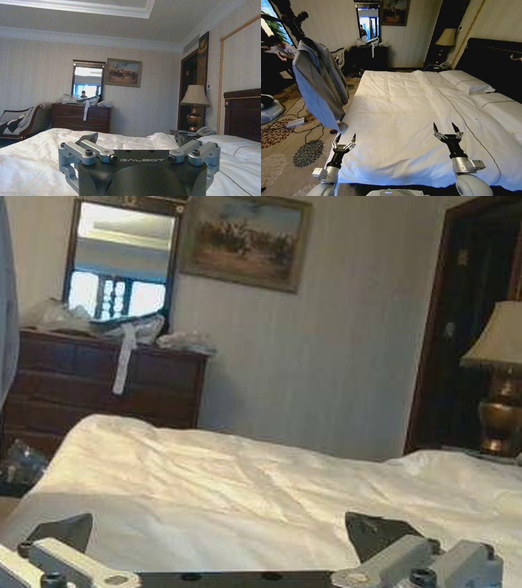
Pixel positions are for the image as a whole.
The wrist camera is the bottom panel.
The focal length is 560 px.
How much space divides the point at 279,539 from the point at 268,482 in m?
0.467

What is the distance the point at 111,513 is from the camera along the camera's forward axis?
0.788 m

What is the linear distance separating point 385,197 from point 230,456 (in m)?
3.083

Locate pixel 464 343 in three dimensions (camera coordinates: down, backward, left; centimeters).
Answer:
(-32.5, -396.4, -137.8)

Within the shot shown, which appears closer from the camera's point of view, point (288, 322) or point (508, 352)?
point (508, 352)

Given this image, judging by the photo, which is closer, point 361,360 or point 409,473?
point 409,473

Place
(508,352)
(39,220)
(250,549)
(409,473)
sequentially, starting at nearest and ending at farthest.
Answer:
(250,549) < (409,473) < (508,352) < (39,220)

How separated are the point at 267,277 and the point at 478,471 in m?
2.479

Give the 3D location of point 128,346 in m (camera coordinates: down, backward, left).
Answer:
(-0.260, -3.130, 0.767)

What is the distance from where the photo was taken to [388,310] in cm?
406.1

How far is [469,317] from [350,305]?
2.623 feet

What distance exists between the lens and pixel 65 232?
11.458 ft

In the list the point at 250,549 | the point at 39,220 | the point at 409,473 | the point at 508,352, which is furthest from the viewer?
the point at 39,220

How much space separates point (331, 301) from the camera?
3.959 m

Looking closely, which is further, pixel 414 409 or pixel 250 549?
pixel 414 409

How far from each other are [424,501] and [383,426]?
2806 mm

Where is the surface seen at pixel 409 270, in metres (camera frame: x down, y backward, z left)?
(-0.854, -4.071, -1.034)

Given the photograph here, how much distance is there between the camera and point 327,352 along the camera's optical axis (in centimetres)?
398.3

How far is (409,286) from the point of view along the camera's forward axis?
4.083 metres

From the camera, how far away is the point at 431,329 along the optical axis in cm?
400.6

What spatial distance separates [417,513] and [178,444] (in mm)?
647

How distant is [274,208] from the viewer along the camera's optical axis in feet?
12.470

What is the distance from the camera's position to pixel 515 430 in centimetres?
276.5
